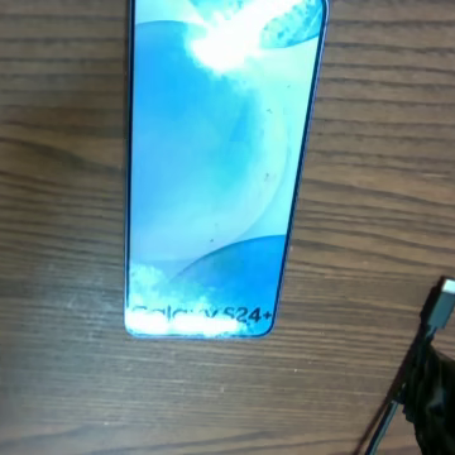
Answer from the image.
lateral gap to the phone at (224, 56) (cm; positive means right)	1.6
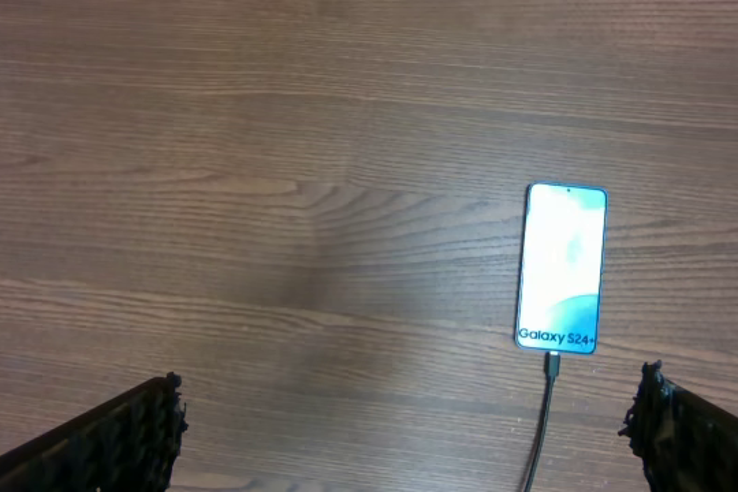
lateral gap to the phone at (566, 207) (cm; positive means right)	16.4
